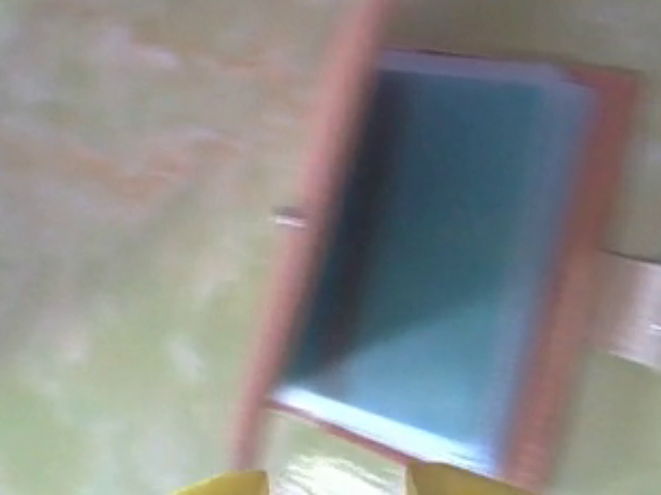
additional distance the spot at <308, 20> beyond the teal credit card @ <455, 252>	3.3 cm
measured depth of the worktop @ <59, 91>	29.4 cm
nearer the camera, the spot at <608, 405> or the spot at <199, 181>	The spot at <608, 405>
